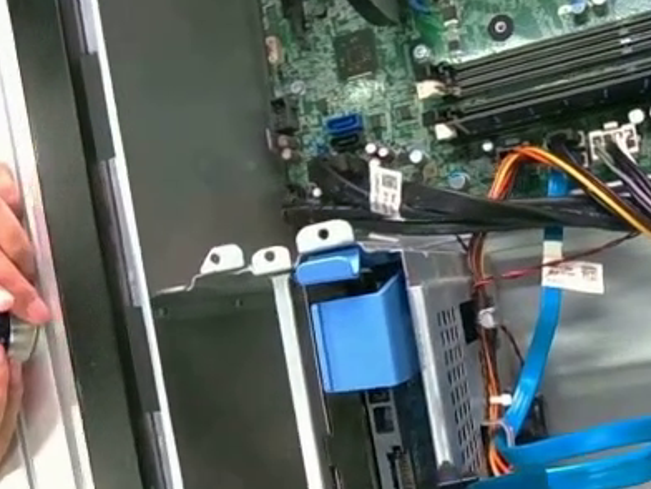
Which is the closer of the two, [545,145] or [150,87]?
[150,87]

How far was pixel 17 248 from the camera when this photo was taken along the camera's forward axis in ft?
1.42

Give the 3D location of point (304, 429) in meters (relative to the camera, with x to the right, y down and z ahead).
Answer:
(-0.006, 0.055, 0.193)

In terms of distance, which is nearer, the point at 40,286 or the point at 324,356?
the point at 324,356

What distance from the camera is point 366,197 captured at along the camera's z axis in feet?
0.87

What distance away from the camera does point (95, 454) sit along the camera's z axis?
0.655 feet

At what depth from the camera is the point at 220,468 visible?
244mm

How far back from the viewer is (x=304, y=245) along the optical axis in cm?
19.0

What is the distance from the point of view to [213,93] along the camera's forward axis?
29.0 centimetres

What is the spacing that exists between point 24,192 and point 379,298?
1.130ft

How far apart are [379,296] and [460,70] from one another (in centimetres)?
16.6

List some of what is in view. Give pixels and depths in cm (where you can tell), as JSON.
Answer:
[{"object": "blue data cable", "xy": [583, 456]}, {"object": "disk", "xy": [361, 331], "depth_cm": 18.4}]

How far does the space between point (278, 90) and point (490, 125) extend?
0.386 ft

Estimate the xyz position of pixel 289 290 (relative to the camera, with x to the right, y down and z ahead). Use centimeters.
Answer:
(-1.0, 1.4, 19.7)

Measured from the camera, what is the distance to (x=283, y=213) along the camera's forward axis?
325 millimetres

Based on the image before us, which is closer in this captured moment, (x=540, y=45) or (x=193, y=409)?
(x=193, y=409)

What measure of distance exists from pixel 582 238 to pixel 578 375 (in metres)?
0.09

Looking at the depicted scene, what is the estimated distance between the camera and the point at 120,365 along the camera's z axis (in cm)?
19.7
